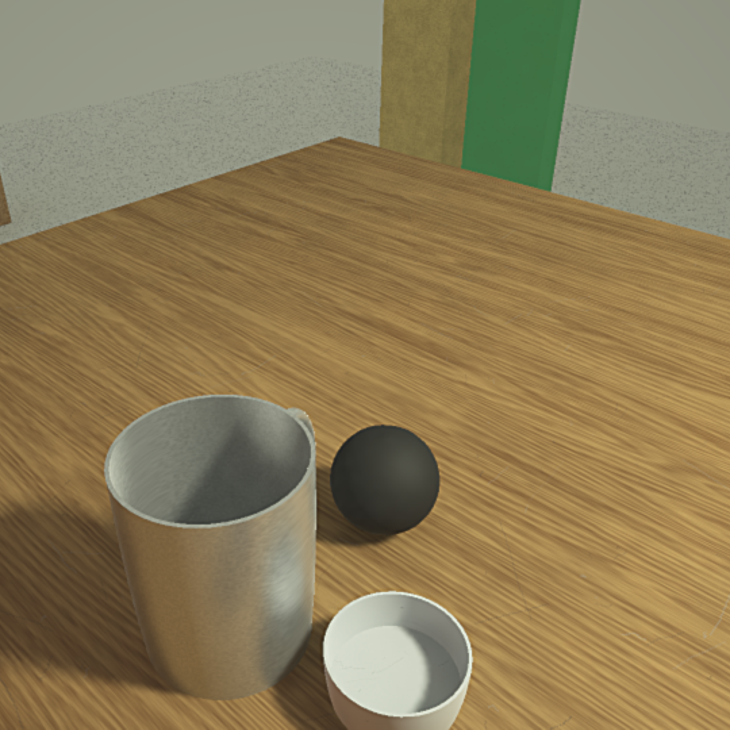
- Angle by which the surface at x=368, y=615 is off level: 85°
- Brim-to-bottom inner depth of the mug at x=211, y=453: 4.6 inches
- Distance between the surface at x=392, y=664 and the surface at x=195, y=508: 5.3 inches
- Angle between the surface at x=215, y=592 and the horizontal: 89°
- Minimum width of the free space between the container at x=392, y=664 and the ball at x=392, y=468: 2.0 inches
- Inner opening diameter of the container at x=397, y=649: 2.7 inches
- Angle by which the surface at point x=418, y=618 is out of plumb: 5°
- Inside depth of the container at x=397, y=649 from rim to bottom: 0.9 inches
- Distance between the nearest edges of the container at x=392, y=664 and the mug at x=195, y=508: 0.5 inches
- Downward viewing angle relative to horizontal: 32°
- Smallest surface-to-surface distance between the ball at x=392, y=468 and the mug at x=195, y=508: 0.5 inches
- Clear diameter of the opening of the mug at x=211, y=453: 3.7 inches
